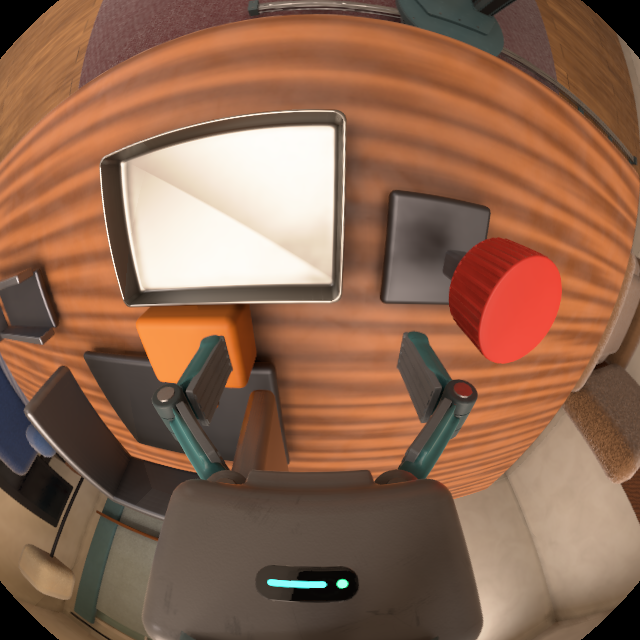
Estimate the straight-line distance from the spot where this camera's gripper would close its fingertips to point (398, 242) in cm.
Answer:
10.7

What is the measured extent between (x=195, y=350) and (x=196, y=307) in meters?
0.034

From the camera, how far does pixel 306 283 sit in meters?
0.207

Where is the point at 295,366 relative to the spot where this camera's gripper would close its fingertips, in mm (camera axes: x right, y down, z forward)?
(-22, 31, 120)

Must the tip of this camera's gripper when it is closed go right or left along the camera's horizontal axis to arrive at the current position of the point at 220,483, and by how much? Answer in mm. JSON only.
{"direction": "left", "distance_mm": 21}

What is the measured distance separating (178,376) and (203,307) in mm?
68

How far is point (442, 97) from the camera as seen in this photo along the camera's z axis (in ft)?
0.418

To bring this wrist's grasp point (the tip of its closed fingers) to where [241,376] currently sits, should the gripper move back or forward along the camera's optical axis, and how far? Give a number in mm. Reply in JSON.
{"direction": "forward", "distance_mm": 57}

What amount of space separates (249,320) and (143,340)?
3.79 inches

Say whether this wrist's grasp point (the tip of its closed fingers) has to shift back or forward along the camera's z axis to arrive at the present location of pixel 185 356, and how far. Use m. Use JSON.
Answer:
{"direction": "forward", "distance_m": 0.044}

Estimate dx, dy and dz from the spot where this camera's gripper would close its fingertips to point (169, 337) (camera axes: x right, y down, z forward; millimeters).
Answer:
(-114, -4, 35)

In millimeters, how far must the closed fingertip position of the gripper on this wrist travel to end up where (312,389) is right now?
150

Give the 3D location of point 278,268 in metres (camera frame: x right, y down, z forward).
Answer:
(-0.034, -0.042, 0.200)

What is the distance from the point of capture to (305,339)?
0.782 feet

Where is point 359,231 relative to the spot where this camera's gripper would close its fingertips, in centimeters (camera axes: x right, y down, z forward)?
(3.5, -8.8, 5.4)

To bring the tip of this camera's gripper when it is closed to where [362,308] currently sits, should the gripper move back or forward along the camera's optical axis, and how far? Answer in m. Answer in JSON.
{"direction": "forward", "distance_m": 0.088}

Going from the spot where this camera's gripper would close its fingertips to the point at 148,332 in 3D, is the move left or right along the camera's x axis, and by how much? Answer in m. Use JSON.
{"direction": "left", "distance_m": 0.135}

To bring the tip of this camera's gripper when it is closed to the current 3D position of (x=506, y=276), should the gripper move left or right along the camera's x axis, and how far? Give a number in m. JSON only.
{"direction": "right", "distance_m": 0.081}

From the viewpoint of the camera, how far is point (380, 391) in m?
0.277

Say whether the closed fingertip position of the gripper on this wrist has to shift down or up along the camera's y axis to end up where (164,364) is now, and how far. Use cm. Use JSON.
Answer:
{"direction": "down", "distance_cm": 2.1}
